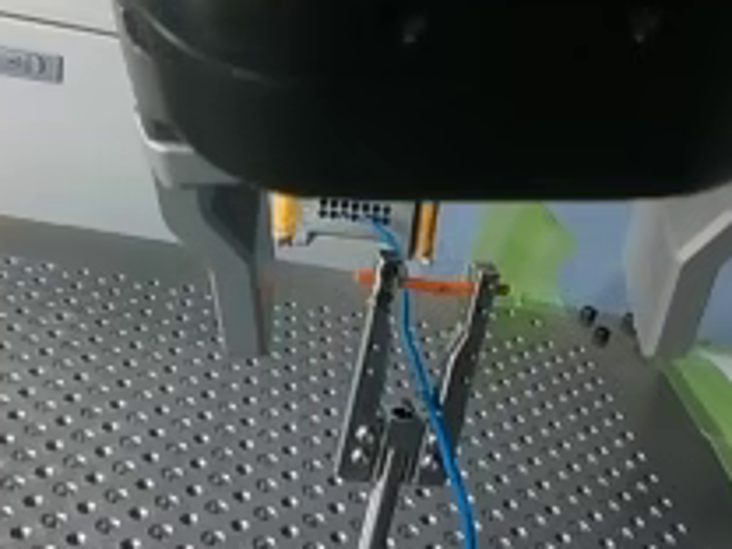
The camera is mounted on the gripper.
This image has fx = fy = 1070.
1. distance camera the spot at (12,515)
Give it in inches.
16.1 inches
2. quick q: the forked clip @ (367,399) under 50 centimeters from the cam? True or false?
True
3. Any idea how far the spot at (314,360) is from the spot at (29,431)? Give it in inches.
6.7 inches
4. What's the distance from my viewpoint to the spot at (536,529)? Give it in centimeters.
47.6 centimeters
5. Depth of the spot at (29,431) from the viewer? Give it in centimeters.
46.8 centimeters
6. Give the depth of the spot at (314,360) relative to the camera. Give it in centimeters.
59.0 centimeters
